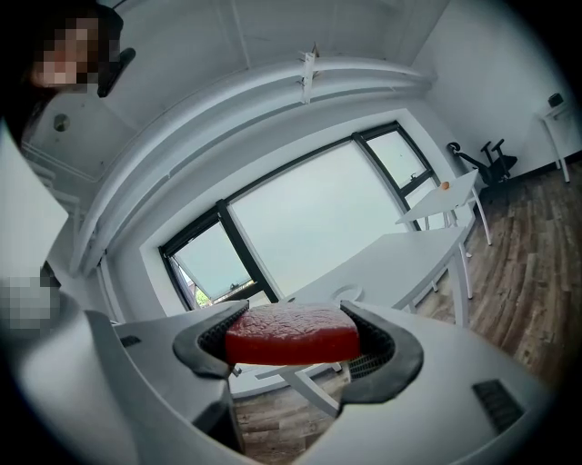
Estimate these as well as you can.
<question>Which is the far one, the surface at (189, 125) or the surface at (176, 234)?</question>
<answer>the surface at (176, 234)</answer>
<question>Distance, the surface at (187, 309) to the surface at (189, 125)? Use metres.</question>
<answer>around 1.68 metres</answer>
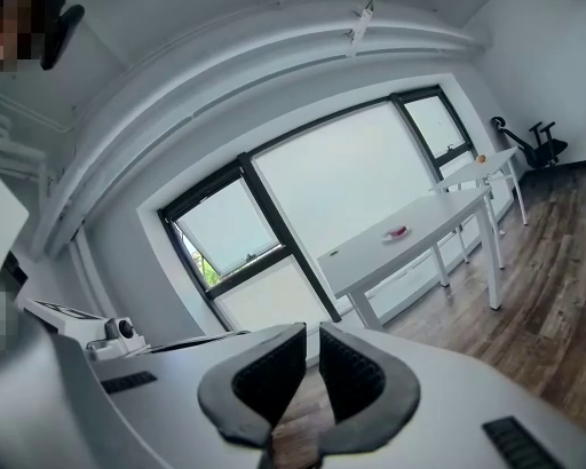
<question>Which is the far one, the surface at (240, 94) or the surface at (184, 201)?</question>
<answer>the surface at (184, 201)</answer>
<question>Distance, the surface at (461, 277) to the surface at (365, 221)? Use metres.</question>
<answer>around 0.82 metres</answer>
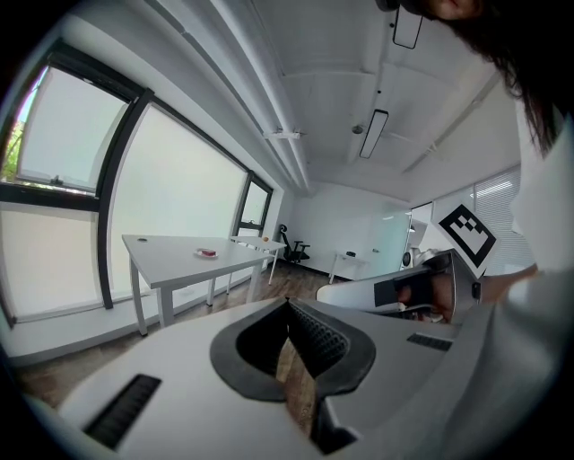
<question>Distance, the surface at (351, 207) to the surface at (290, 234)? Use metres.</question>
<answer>around 1.60 metres</answer>
